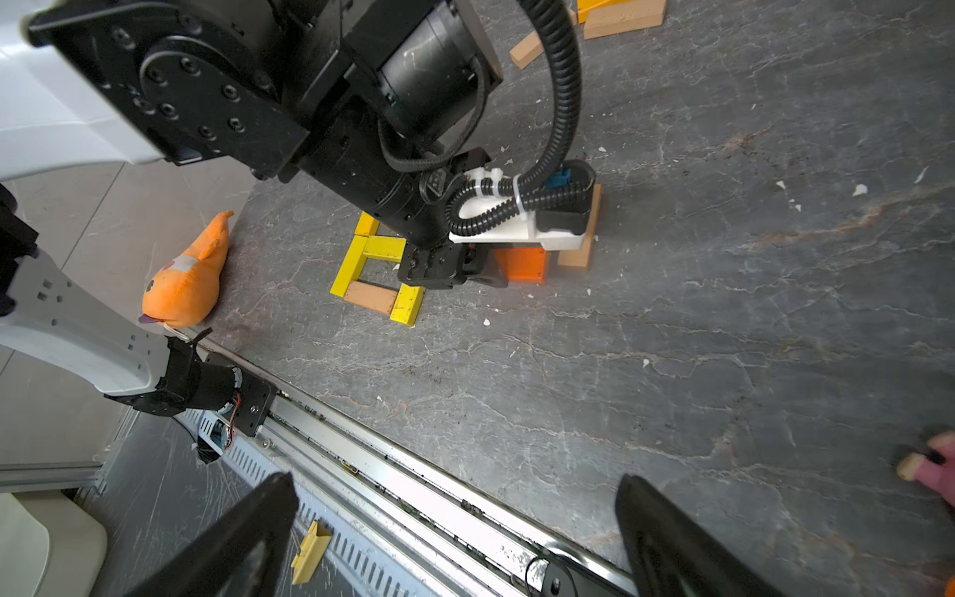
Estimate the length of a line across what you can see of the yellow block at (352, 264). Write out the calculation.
Real size ≈ 8.9 cm
Edges: (338, 296), (365, 237)
Size in the image = √((365 - 338)² + (296 - 237)²) = 65 px
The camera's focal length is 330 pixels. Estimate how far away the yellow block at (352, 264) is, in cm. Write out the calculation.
Distance from the camera = focal length · real size / size in the image = 330 · 8.9 / 65 = 45.2 cm
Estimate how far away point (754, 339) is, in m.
0.267
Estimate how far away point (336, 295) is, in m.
0.478
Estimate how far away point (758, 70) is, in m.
0.332
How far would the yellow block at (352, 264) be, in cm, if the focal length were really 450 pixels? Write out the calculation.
Distance from the camera = focal length · real size / size in the image = 450 · 8.9 / 65 = 61.6 cm
